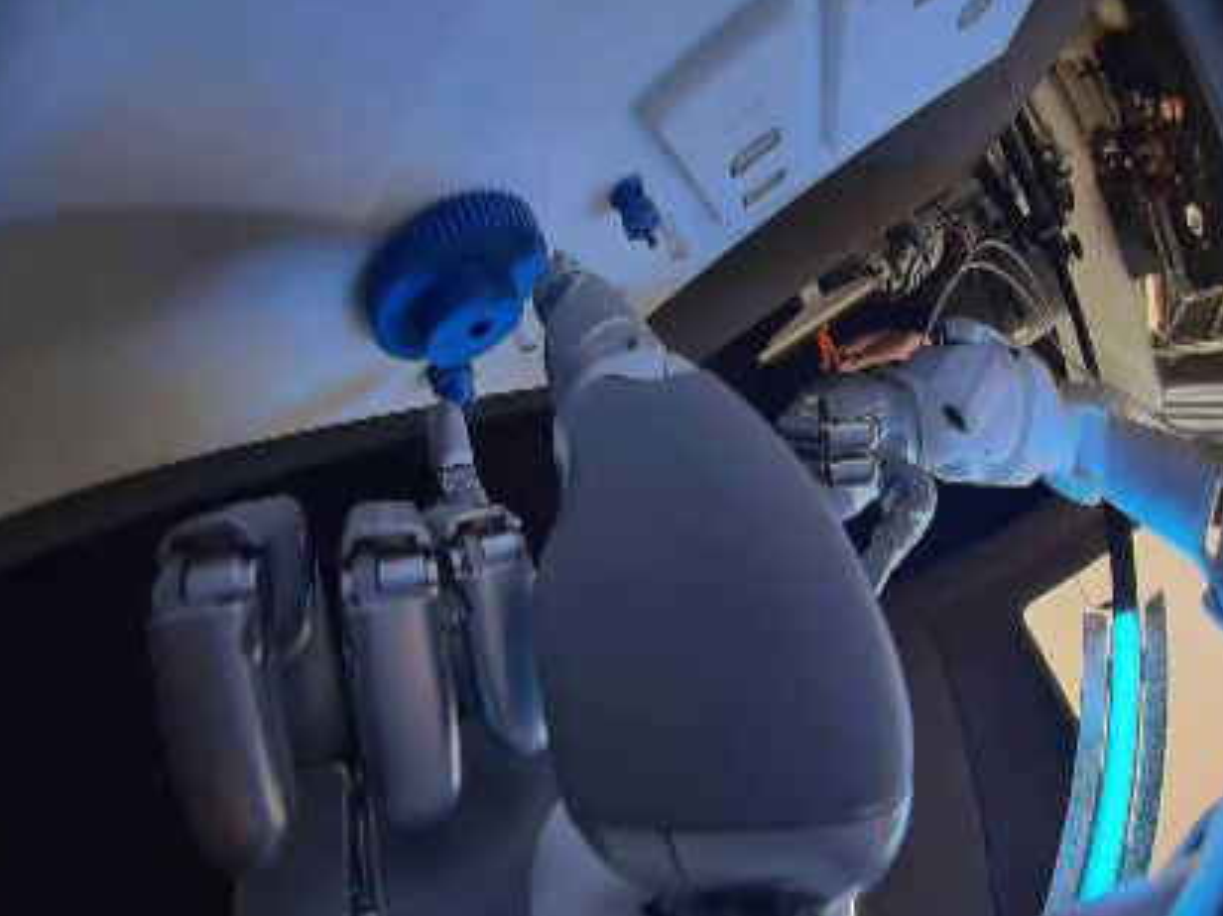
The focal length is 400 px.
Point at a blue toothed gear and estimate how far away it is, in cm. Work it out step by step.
Position in the image: (459, 278)
Opposite edges: (385, 349), (528, 206)
Size in the image = √((528 - 385)² + (349 - 206)²) = 202 px
Physical size ≈ 5.8 cm
Distance from the camera = focal length × physical size / size in the image = 400 × 5.8 / 202 = 11.5 cm
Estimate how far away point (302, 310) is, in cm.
10.2
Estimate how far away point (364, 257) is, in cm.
10.1
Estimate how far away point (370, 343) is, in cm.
13.8
